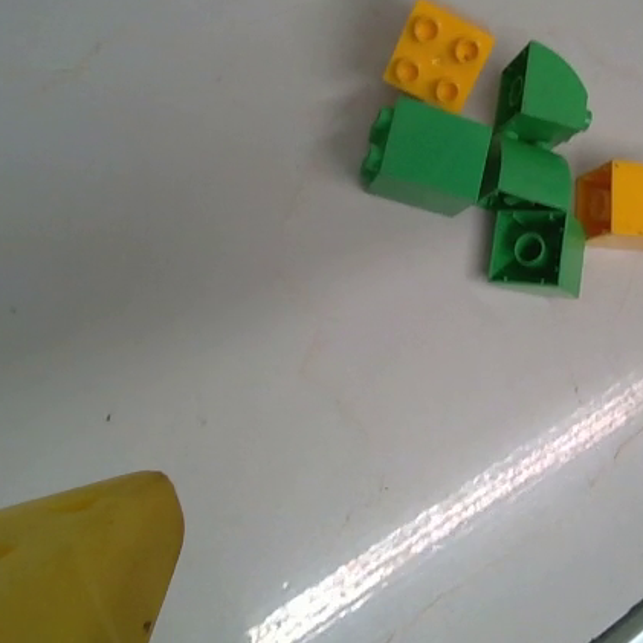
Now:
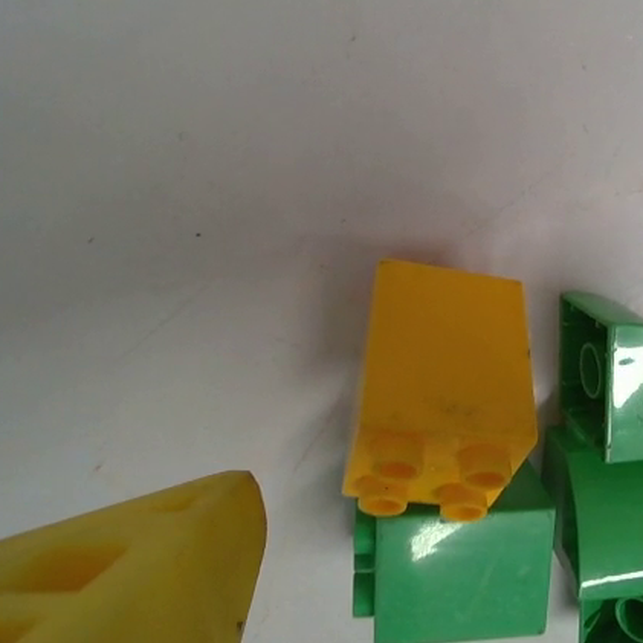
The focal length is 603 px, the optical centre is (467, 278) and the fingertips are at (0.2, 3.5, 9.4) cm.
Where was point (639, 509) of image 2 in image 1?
[536, 161]
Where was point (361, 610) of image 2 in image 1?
[375, 157]
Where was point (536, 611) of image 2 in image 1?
[473, 186]
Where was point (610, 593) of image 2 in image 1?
[515, 216]
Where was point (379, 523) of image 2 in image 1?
[398, 99]
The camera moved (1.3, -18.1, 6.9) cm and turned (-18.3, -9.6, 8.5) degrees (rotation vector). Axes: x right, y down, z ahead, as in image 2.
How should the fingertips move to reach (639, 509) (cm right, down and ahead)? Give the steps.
In image 1: (536, 161)
Lens distortion: small
Corrected for the turn = (536, 161) rotated by (18.3, 9.6, -8.5) degrees = (621, -88)
Disparity in y = -88 − 509 = -597 px
Pixels from centre = -88 − 278 = -366 px
Depth = (focal length × move down − pixels from centre × move ahead) ÷ disparity = (603 × (-18.1) − (-366) × 6.9) ÷ (-597) = (-10914.3 − (-2525.4)) ÷ (-597) = -8388.9 ÷ (-597) = 14.1 cm
Right of the camera = (x − centre x) × depth ÷ focal length = (639 − 467) × 14.1 ÷ 603 = 4.0 cm
Down from the camera = (y − centre y) × depth ÷ focal length = (509 − 278) × 14.1 ÷ 603 = 5.4 cm
Offset = (right, down, depth) − fingertips = (4.0, 5.4, 14.1) − (0.2, 3.5, 9.4) = (3.8, 1.9, 4.7) cm
Between the fingers? no
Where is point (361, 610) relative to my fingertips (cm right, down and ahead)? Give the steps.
In image 1: (375, 157)
Lens distortion: small
Corrected for the turn = (375, 157) rotated by (18.3, 9.6, -8.5) degrees = (438, -51)
Disparity in y = -51 − 610 = -661 px
Pixels from centre = -51 − 278 = -329 px
Depth = (focal length × move down − pixels from centre × move ahead) ÷ disparity = (603 × (-18.1) − (-329) × 6.9) ÷ (-661) = (-10914.3 − (-2270.1)) ÷ (-661) = -8644.2 ÷ (-661) = 13.1 cm
Right of the camera = (x − centre x) × depth ÷ focal length = (361 − 467) × 13.1 ÷ 603 = -2.3 cm
Down from the camera = (y − centre y) × depth ÷ focal length = (610 − 278) × 13.1 ÷ 603 = 7.2 cm
Offset = (right, down, depth) − fingertips = (-2.3, 7.2, 13.1) − (0.2, 3.5, 9.4) = (-2.5, 3.7, 3.7) cm
Between the fingers? no
